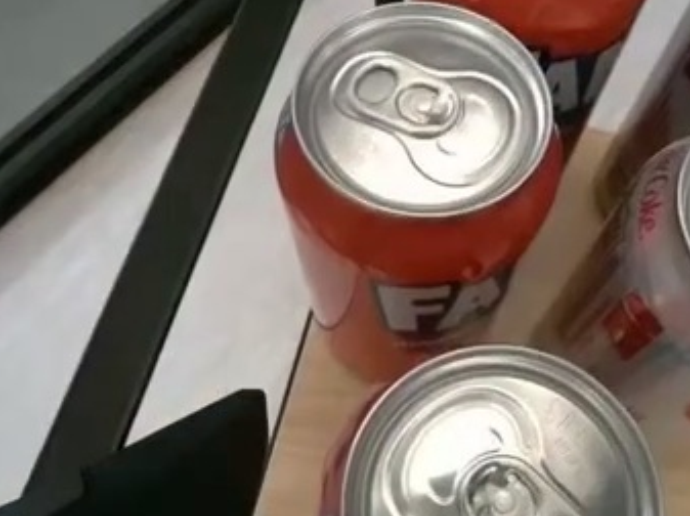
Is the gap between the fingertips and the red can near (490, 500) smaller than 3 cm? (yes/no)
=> yes
